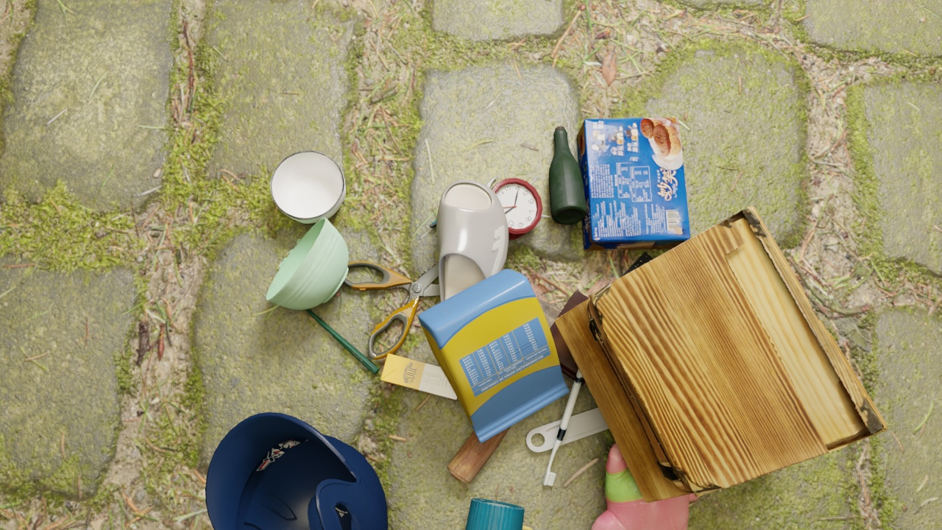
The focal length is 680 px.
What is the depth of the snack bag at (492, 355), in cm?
95.8
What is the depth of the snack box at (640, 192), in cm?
108.3
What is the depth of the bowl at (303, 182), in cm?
107.8
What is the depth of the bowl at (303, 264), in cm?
102.0
